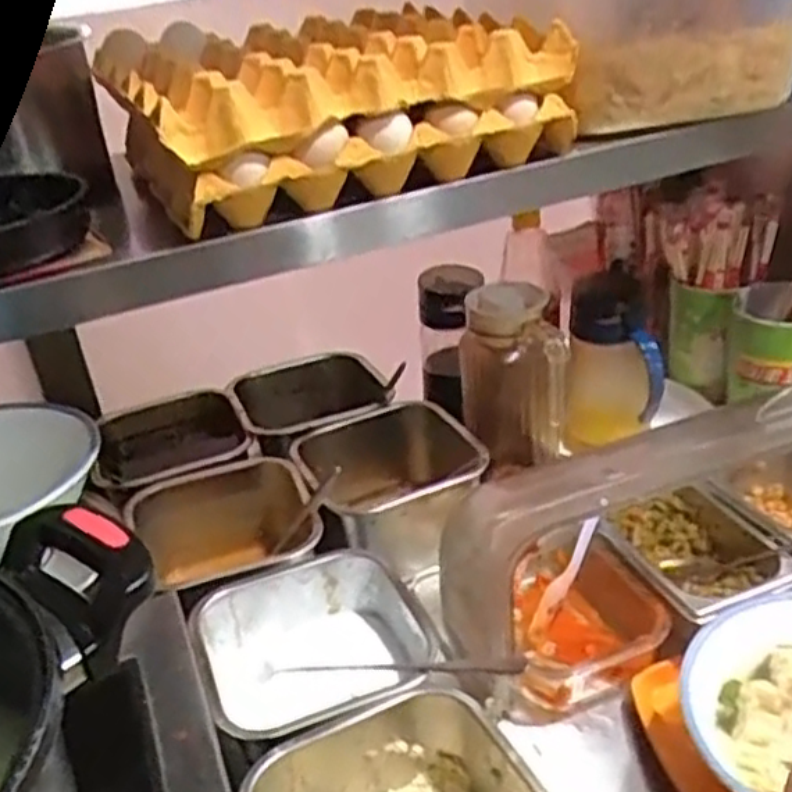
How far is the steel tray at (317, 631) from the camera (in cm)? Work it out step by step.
Edge pixels: (209, 702), (430, 622)
Real span ≈ 16.7 cm
Apparent span = √((430 - 209)² + (702 - 622)²) = 235 px
Focal length ≈ 900 px
Depth = focal length · real span / apparent span = 900 · 16.7 / 235 = 64.0 cm
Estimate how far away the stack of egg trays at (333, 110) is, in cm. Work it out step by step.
Edge pixels: (125, 137), (569, 91)
Real span ≈ 34.0 cm
Apparent span = √((569 - 125)² + (137 - 91)²) = 446 px
Depth = focal length · real span / apparent span = 900 · 34.0 / 446 = 68.6 cm
